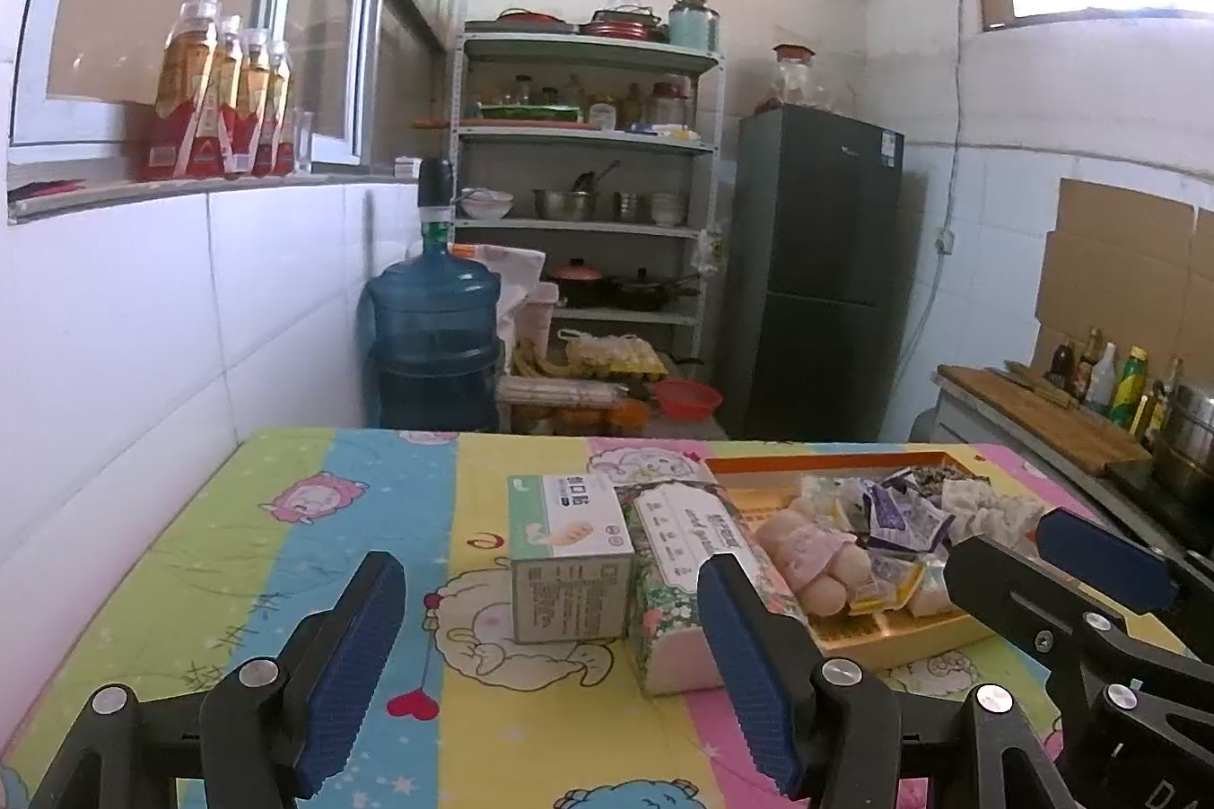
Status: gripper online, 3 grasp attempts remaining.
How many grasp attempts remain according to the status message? 3 attempts
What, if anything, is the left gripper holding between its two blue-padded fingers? It isn't holding anything.
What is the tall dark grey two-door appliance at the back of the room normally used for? Keeping food cold
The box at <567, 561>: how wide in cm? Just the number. 6.5
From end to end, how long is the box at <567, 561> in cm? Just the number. 10.2
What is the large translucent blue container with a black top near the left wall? A water jug with a pump
